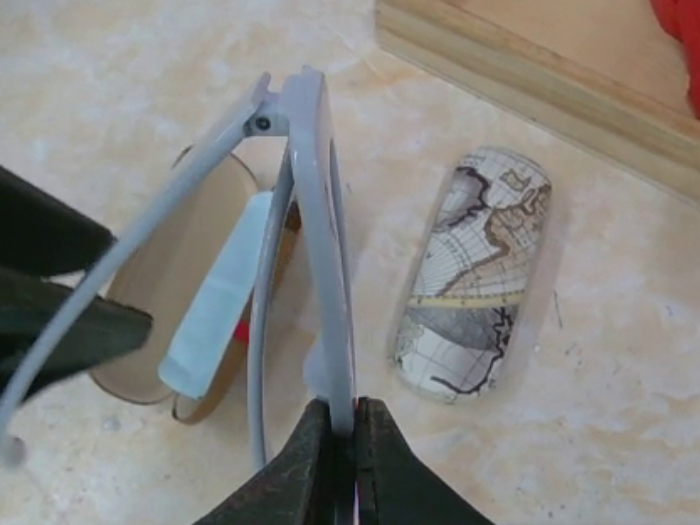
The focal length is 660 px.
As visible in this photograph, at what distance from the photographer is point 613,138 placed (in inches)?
16.09

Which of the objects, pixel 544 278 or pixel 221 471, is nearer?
pixel 221 471

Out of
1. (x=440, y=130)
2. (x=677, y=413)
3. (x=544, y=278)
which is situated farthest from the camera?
(x=440, y=130)

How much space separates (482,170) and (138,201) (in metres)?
0.223

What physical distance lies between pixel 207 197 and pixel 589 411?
0.845ft

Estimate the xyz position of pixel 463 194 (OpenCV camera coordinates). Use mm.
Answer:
(66, -39, 383)

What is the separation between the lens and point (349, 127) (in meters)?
0.454

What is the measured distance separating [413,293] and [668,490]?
176 mm

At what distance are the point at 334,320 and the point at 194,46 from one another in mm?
435

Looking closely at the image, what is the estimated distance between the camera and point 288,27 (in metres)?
0.493

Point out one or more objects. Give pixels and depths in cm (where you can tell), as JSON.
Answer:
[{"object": "closed map-patterned case", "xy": [471, 273], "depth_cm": 36.2}, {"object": "pale-framed sunglasses", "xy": [312, 234]}]

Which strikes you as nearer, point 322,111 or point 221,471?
point 322,111

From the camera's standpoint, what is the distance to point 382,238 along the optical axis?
16.44 inches

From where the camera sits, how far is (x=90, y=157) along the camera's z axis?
0.460 meters

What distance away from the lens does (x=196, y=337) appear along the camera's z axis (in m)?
0.385

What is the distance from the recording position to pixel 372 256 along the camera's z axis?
41.3 cm

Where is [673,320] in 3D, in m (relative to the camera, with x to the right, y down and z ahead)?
(0.192, 0.034, 0.381)

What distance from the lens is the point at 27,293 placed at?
13.3 centimetres
